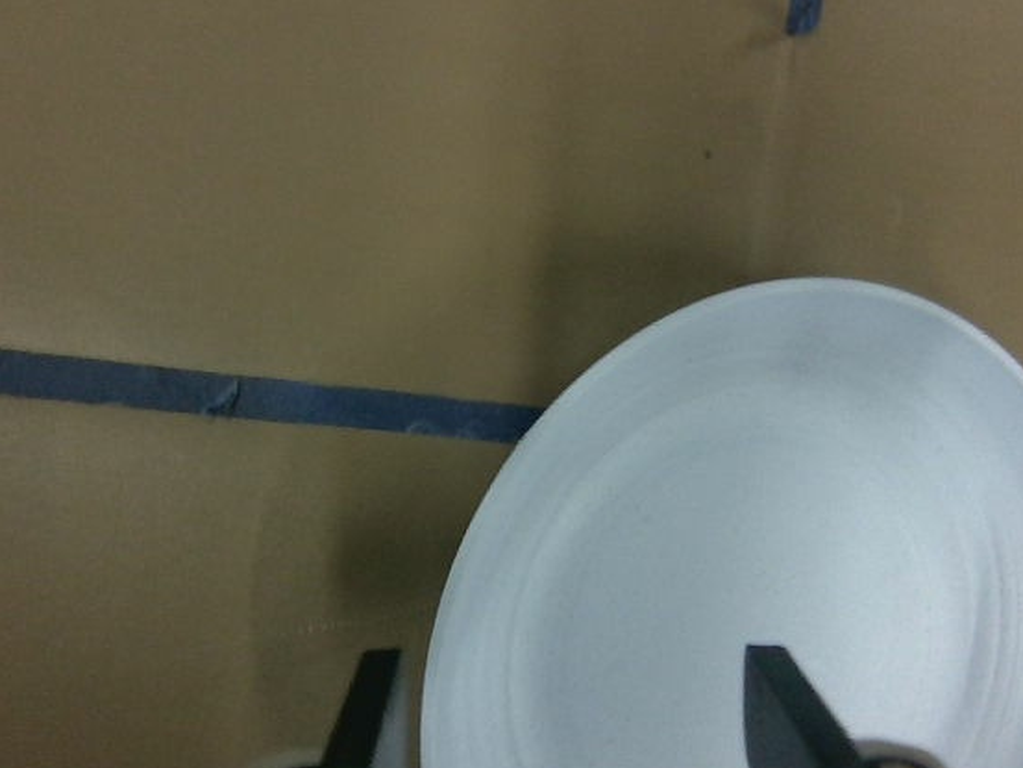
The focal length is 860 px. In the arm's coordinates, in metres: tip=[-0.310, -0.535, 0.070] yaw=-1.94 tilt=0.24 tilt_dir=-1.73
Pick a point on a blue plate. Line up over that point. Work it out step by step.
Blue plate: pixel (517, 546)
Spot straight below the gripper: (504, 605)
Offset right in the image ≈ 0.003 m
Offset up in the image ≈ 0.015 m
Image right, in the arm's axes = (cos(yaw), sin(yaw)) = (cos(-1.94), sin(-1.94)) = (-0.361, -0.933)
Image up, in the arm's axes = (-sin(yaw), cos(yaw)) = (0.933, -0.361)
Move = offset right * image right + offset up * image up = 0.003 * (-0.361, -0.933) + 0.015 * (0.933, -0.361) = (0.013, -0.008) m
New position = tip + move = (-0.310, -0.535) + (0.013, -0.008) = (-0.297, -0.543) m
Length of the move = sqrt(0.013^2 + (-0.008)^2) = 0.015 m
Lined up before the move (within 0.02 m)? 0.015 < 0.02, so yes
